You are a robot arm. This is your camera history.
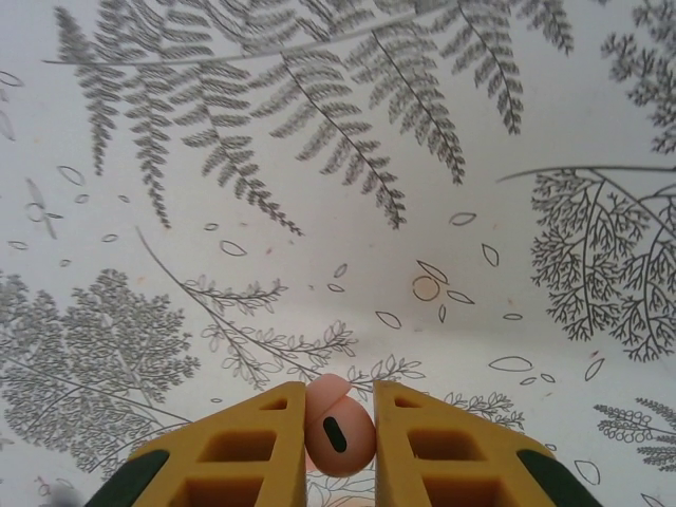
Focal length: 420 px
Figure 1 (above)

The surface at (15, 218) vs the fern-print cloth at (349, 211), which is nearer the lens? the fern-print cloth at (349, 211)
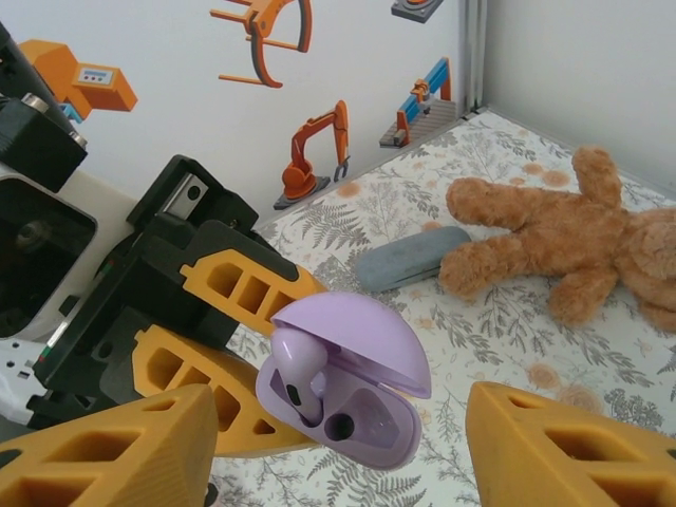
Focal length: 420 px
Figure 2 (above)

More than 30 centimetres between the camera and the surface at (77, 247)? no
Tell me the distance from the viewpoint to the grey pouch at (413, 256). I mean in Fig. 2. 55.1 centimetres
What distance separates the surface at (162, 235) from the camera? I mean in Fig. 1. 13.2 centimetres
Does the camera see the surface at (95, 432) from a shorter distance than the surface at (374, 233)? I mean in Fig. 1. no
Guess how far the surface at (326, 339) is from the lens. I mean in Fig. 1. 12.7 centimetres
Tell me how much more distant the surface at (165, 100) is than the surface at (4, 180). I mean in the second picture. 49.5 centimetres
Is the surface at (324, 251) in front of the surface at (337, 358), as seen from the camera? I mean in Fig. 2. no
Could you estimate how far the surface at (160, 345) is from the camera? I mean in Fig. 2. 13.1 centimetres
